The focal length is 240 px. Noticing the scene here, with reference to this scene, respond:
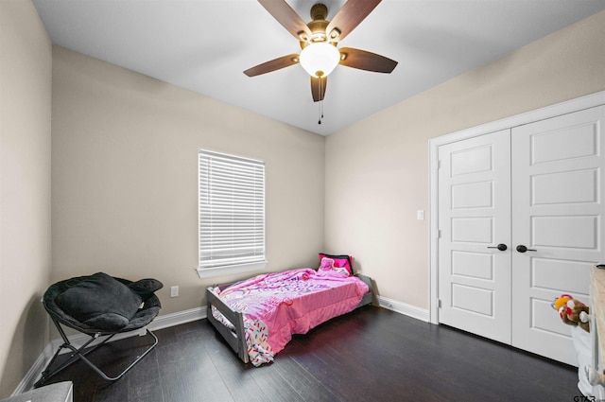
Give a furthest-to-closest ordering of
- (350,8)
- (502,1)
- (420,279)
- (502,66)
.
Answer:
(420,279)
(502,66)
(502,1)
(350,8)

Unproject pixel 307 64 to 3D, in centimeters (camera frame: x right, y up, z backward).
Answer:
(4, 98, -174)

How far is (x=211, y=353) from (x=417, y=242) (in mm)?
2526

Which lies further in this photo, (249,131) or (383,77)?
(249,131)

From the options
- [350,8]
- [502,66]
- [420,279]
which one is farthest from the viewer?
[420,279]

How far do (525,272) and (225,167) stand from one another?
3392mm

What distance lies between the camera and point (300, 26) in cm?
160

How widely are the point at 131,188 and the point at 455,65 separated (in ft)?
11.8

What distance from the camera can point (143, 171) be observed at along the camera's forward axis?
262 centimetres

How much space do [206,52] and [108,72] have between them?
108cm

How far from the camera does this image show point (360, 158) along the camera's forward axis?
12.3 feet

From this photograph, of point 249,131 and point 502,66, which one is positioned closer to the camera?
point 502,66

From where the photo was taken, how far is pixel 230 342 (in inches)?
88.1

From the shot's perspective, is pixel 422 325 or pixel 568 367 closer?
pixel 568 367

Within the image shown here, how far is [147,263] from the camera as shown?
2600mm

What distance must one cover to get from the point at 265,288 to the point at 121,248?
1.58 m

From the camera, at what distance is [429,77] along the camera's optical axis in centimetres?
266

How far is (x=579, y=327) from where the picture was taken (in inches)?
64.2

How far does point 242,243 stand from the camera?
10.9 feet

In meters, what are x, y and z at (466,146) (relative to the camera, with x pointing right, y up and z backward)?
(1.77, 0.59, -2.61)

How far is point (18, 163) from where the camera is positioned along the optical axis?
1566 mm

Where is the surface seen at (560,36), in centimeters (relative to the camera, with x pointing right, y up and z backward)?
(216, 138, -203)

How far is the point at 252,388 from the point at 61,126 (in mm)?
2792
